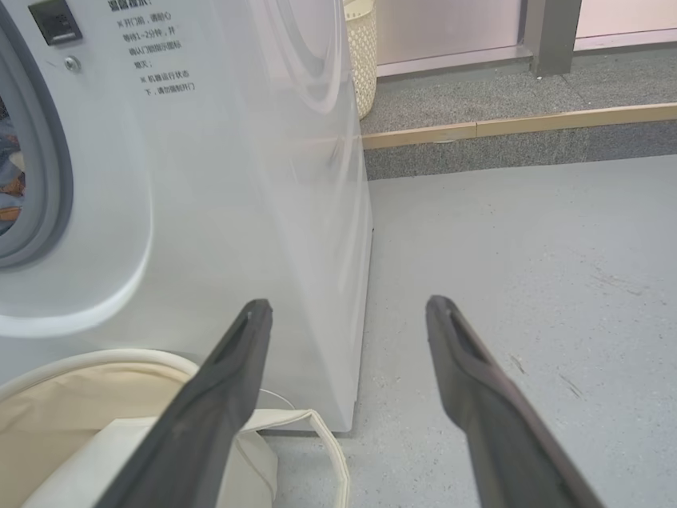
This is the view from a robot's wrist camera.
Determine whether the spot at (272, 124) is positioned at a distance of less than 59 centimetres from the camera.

yes

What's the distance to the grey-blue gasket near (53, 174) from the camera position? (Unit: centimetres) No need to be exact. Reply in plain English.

The range from the camera to the grey-blue gasket near (53, 174) is 29 centimetres.

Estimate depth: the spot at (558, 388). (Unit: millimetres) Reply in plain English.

The camera sees the spot at (558, 388) at a depth of 516 millimetres.

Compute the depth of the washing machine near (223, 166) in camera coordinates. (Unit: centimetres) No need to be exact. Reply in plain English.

Seen from the camera, the washing machine near (223, 166) lies at a depth of 25 centimetres.

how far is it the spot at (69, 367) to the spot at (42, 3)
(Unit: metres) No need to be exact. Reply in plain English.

In the real scene, the spot at (69, 367) and the spot at (42, 3) are separated by 0.34 metres, point to point.

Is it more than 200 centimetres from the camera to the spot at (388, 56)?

no

